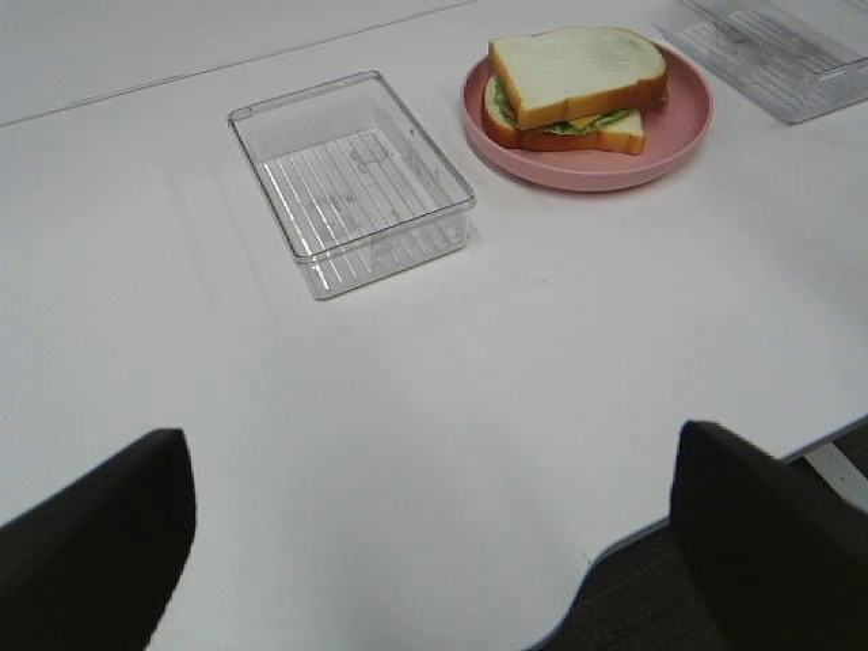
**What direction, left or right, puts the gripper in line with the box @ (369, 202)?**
left

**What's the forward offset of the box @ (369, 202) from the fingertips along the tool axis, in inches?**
16.9 inches

